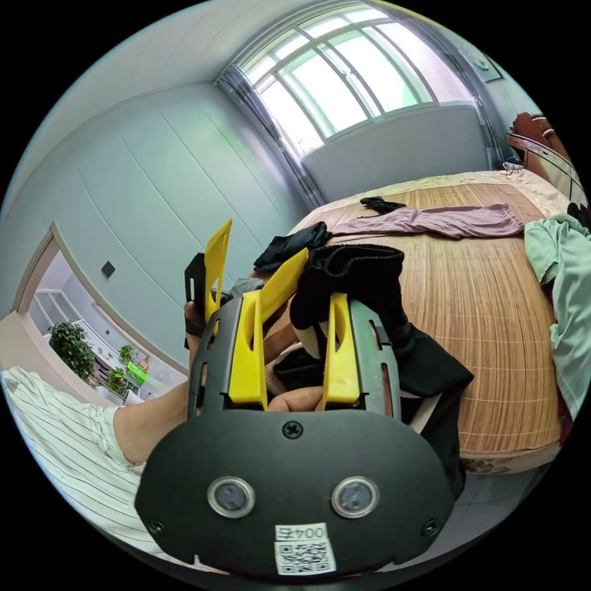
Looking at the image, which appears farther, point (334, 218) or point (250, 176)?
point (250, 176)

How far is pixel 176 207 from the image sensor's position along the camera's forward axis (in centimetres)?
147.6

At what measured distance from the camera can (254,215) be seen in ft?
7.18

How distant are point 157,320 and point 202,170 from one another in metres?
1.84

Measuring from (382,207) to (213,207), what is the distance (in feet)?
6.07

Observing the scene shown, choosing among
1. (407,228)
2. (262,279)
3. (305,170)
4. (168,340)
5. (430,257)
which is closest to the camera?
(430,257)

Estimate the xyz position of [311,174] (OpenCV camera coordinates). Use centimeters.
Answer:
(26.9, -206.1, 240.0)

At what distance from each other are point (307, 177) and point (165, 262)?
2442 millimetres

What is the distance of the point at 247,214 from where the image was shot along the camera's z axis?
2.11m

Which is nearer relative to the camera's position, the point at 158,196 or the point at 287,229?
the point at 158,196

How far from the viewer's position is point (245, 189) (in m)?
2.05

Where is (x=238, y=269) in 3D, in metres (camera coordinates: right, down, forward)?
(-0.722, -0.372, 2.085)

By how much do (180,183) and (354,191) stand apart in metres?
2.41

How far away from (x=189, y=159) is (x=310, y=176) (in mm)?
1881

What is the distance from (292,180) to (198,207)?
1715mm

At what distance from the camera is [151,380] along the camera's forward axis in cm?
292.1

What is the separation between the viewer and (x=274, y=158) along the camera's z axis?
2.29 meters

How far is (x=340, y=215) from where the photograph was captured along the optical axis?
1.37 meters

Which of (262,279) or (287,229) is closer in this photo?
(262,279)

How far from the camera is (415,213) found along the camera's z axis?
740mm

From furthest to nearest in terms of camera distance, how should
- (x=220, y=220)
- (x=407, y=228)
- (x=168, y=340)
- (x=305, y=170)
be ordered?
(x=305, y=170) > (x=220, y=220) > (x=168, y=340) > (x=407, y=228)

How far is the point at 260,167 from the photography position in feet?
7.08

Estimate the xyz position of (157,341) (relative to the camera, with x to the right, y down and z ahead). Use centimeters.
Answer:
(-143.6, 43.8, 141.3)
